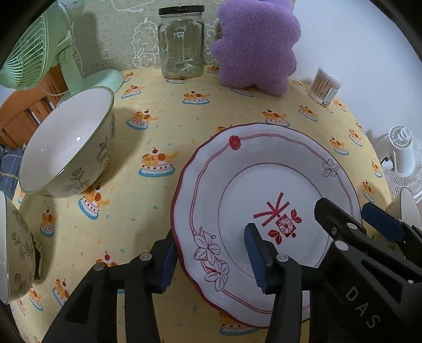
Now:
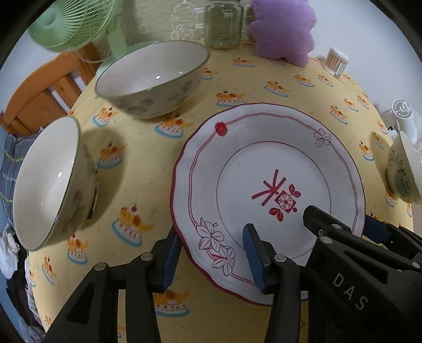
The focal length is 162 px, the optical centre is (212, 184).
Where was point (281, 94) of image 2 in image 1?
hidden
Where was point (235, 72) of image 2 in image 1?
[180, 114]
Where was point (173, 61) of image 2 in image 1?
[93, 117]
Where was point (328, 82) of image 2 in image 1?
[311, 116]
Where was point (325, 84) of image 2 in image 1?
[307, 119]
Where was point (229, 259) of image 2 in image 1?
moved
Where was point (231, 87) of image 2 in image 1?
[164, 142]
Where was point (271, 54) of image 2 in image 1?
[236, 82]
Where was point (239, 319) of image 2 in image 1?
out of view
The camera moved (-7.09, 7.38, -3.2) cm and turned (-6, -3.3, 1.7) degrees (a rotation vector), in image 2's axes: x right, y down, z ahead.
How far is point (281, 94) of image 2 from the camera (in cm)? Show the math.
In image 1: hidden, so can't triangulate
Estimated depth ≈ 19.6 cm
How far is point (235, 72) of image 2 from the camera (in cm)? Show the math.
In image 1: (180, 114)
Lens distortion: too large to triangulate
Estimated depth ≈ 21.4 cm
